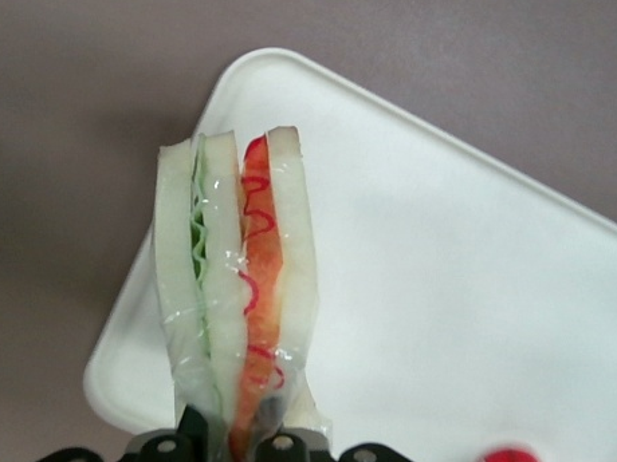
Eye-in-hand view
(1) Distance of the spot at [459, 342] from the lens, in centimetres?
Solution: Roughly 35.2 centimetres.
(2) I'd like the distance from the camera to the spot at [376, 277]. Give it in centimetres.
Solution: Roughly 33.8 centimetres.
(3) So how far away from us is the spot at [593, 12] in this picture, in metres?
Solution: Roughly 0.296 metres.
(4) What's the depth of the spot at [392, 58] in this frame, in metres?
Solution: Roughly 0.301 metres.
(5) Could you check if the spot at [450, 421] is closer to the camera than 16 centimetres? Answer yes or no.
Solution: No.
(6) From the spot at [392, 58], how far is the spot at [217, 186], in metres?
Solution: Roughly 0.177 metres.
